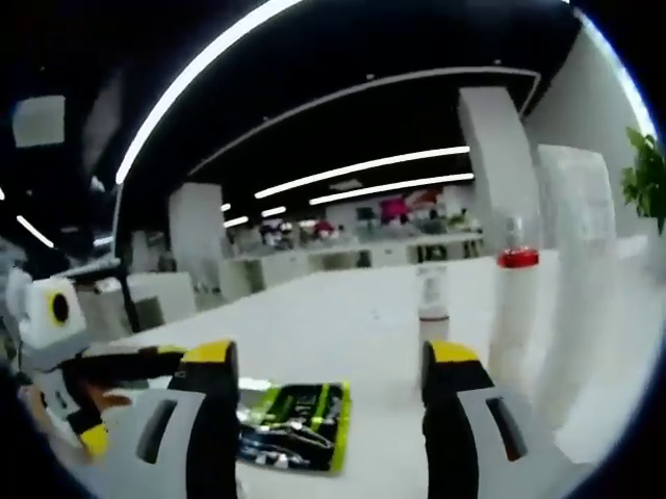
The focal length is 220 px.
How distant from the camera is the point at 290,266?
2.841m

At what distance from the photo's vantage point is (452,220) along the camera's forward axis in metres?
4.420

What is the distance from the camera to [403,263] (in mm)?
2185

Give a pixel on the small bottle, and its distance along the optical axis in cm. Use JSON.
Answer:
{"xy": [431, 307], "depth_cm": 16.8}

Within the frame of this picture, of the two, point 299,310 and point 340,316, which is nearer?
point 340,316

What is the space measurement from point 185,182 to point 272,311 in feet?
15.898

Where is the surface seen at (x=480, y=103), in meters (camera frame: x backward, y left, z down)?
(-1.777, -1.798, -1.750)

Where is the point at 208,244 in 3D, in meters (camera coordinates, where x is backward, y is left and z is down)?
(-4.151, 2.575, -0.071)

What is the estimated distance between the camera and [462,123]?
2.310 meters

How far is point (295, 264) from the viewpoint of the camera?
9.235ft

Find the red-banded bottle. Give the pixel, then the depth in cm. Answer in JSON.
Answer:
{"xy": [514, 312], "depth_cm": 13.0}

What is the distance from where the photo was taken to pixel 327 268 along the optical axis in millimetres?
3099

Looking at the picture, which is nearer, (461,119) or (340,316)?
(340,316)

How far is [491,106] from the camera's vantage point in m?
1.707

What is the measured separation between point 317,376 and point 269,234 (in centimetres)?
468.3

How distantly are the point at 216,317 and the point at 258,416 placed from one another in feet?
1.331

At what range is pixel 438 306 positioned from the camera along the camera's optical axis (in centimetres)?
16.5

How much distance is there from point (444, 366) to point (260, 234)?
4893 mm
